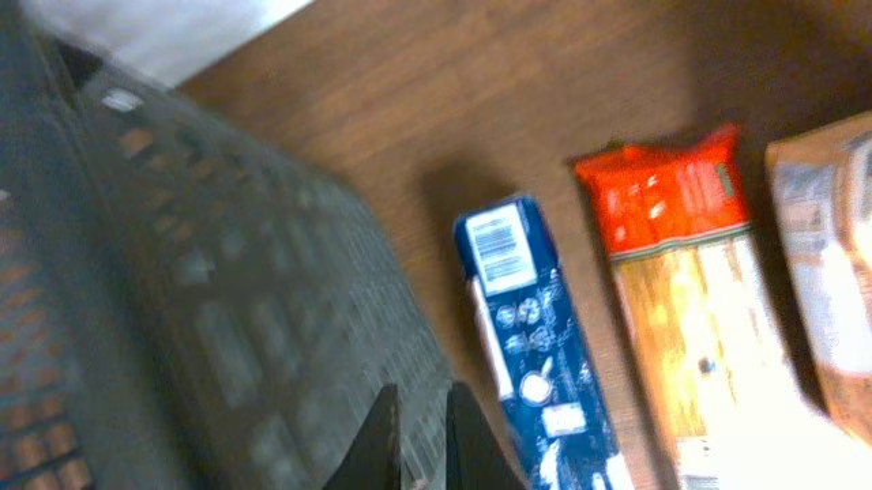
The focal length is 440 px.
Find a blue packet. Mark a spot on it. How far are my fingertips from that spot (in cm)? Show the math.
Where the fingertips would meet: at (431, 405), depth ≈ 9.5 cm
Blue packet: at (534, 345), depth ≈ 25.5 cm
Forward = object depth − fingertip depth = 25.5 − 9.5 = 16.0 cm
Right of the fingertips ≈ 6.0 cm
Down from the fingertips ≈ 2.4 cm
Distance = √(forward² + right² + down²) = √(16.0² + 6.0² + 2.4²) = 17.3 cm
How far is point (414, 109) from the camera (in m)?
0.353
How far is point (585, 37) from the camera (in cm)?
31.6
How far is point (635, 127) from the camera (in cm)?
30.6
